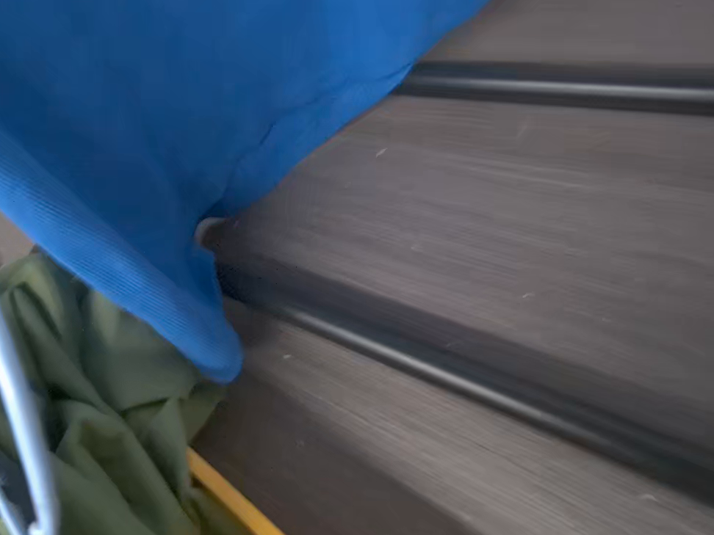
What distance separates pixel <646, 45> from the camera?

The depth is 343 mm.

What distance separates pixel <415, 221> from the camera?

The depth is 334 mm.

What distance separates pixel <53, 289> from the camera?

The depth is 238 mm.

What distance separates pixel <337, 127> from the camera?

The depth is 382 mm.

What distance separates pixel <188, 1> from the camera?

The depth is 245 mm.

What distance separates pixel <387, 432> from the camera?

The depth is 277 mm.

